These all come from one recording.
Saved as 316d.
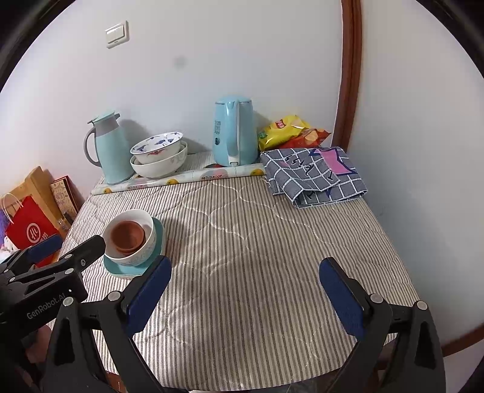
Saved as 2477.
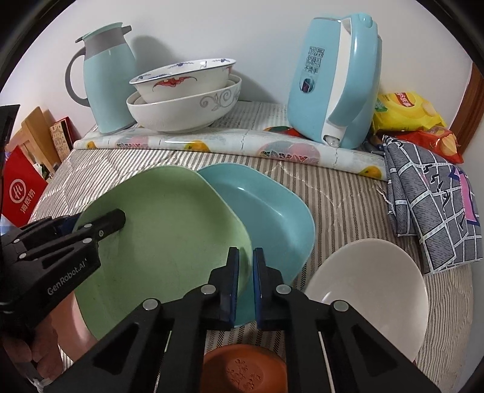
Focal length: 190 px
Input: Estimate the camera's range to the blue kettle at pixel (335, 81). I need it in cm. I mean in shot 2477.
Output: It's roughly 17.1 centimetres from the lens.
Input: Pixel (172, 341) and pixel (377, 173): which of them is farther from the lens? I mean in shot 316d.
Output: Pixel (377, 173) is deeper.
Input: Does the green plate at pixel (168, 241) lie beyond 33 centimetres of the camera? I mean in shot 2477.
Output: no
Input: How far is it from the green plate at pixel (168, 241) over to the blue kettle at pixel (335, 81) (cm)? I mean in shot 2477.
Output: 25.7 centimetres
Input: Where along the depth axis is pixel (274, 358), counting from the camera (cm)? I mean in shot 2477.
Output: That's 9.7 centimetres.
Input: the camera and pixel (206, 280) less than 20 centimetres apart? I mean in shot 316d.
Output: no
